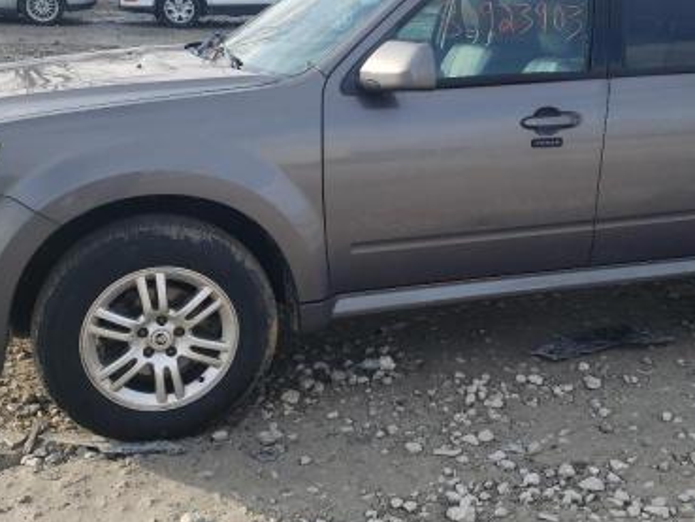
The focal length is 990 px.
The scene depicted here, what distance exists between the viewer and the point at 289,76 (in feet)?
11.8

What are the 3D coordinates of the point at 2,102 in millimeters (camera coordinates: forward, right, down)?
(3466, -1170, -543)

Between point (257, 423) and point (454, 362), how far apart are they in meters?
0.94

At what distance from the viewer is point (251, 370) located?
12.0 ft

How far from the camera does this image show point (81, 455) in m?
3.58

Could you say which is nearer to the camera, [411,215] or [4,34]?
[411,215]

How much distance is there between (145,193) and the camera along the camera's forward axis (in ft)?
11.1

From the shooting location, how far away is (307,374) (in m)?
4.15

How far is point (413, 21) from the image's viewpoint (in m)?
3.69

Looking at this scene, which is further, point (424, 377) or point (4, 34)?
point (4, 34)

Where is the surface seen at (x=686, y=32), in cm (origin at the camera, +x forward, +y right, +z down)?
(400, 142, -96)

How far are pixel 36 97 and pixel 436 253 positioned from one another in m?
1.53

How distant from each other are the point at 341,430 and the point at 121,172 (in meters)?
1.24

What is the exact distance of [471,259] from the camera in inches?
151

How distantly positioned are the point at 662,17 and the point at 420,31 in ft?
3.51

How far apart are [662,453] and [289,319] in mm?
1539

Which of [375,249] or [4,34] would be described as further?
[4,34]

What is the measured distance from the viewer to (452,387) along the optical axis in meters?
4.05

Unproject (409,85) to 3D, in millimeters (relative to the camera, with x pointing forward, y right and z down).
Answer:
(3450, 219, -618)

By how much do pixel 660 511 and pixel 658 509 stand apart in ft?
0.04

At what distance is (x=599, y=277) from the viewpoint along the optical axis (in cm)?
405
